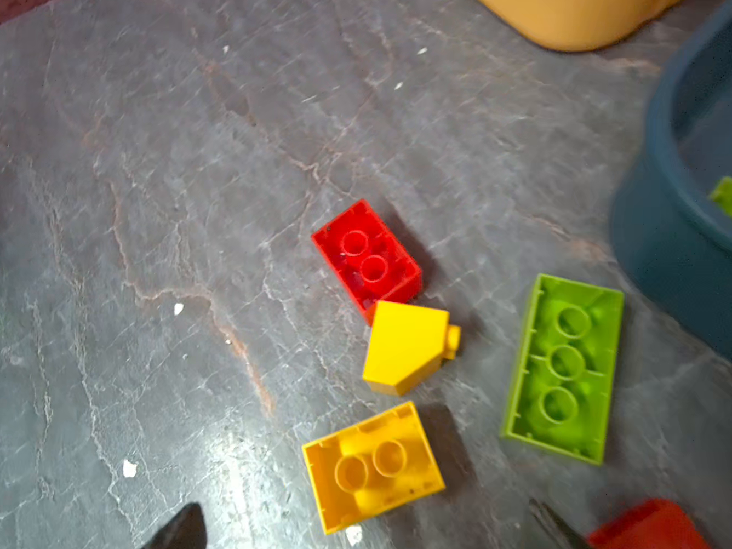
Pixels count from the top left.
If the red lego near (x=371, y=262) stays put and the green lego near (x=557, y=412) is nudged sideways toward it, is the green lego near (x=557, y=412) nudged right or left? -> left
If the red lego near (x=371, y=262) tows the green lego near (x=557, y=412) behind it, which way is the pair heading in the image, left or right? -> left
